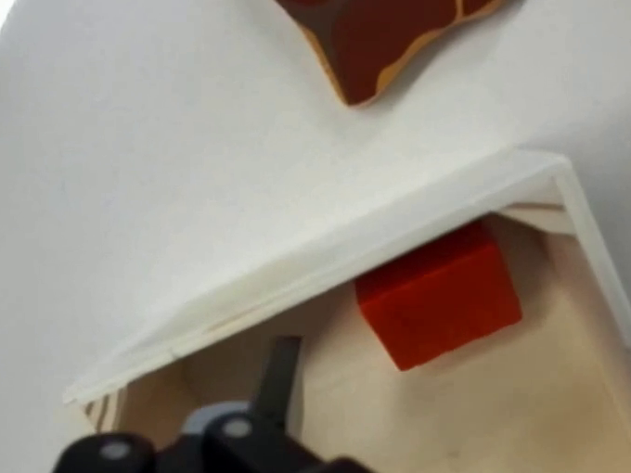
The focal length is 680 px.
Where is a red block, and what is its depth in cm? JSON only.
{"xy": [438, 299], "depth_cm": 18.3}
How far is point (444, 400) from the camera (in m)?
0.23
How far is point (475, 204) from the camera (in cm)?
15.5
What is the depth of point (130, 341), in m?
0.22
